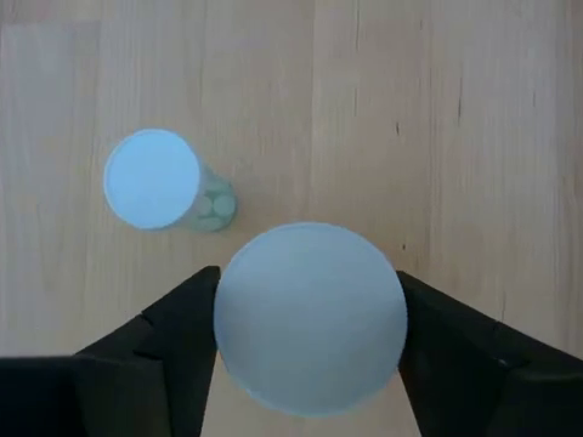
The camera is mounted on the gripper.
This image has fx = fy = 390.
Q: If you measured straight from the point at (51, 232) to the point at (311, 58) with a ruler, what would you get?
A: 5.2 inches
Q: Compare the depth of the point at (51, 232) and the point at (454, 404); which is closer to the camera?
A: The point at (454, 404)
Q: What is the true 3D distance from the point at (454, 404) to the point at (354, 210)?
A: 3.6 inches
Q: Please tell me the depth of the point at (91, 67) as seen from the camera.
A: 6.6 inches
Q: Find the depth of the point at (85, 266).
A: 6.4 inches
